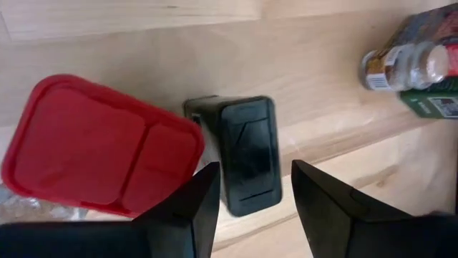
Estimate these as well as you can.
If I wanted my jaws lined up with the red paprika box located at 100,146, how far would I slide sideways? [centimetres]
Compared with the fingertips, the red paprika box located at 100,146 sits off to the side by 6.0 cm left.
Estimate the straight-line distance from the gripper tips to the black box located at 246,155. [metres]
The black box located at 246,155 is located 0.007 m from the end effector's fingertips.
